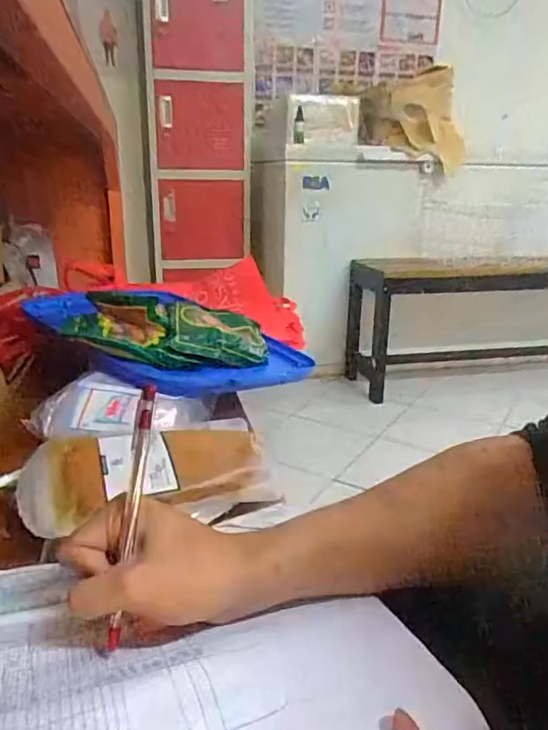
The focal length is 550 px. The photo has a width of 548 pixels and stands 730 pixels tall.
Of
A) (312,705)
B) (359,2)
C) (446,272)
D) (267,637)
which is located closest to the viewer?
(312,705)

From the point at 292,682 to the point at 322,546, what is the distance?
7.7cm

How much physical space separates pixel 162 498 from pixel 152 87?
2.082m

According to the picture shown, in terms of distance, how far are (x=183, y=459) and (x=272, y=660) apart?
213 millimetres

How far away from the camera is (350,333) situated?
202.4 centimetres

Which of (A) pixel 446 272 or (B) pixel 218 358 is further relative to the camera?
(A) pixel 446 272

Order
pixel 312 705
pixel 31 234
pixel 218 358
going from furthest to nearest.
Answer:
pixel 31 234 > pixel 218 358 > pixel 312 705

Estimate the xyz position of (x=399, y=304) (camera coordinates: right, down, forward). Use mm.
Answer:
(419, -201, 1852)

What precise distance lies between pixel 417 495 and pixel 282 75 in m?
2.582

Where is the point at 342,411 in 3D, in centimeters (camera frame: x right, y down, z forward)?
(23.1, 15.7, 187.6)

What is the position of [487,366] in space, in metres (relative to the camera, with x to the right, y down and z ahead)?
(0.834, 0.005, 2.164)

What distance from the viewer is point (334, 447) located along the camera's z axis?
187.1cm

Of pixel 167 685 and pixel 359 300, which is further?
pixel 359 300

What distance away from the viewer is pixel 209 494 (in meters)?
0.469

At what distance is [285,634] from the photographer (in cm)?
33.1

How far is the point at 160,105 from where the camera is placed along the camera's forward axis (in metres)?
2.197

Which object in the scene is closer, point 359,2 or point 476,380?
point 476,380

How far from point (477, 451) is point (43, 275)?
1329 mm

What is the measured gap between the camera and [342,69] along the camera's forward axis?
2.462 meters

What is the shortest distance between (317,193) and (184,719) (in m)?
1.863

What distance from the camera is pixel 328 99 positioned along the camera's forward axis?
209.5cm

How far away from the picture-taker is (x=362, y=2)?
94.42 inches

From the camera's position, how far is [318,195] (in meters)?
1.959
